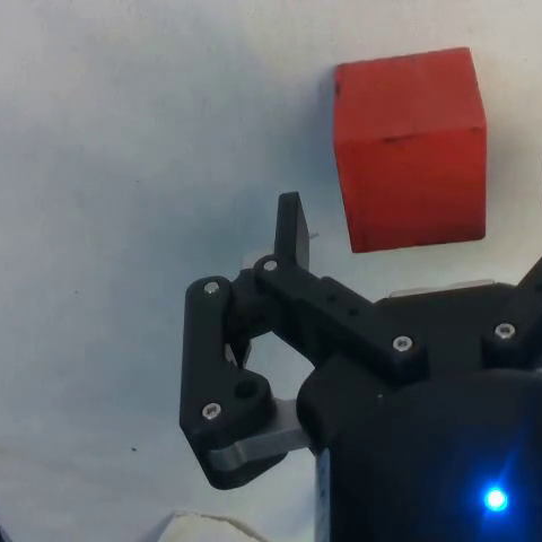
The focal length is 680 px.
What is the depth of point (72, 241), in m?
0.317
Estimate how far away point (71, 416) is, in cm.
41.9
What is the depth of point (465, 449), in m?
0.108
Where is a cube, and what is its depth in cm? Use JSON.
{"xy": [409, 129], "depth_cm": 22.0}
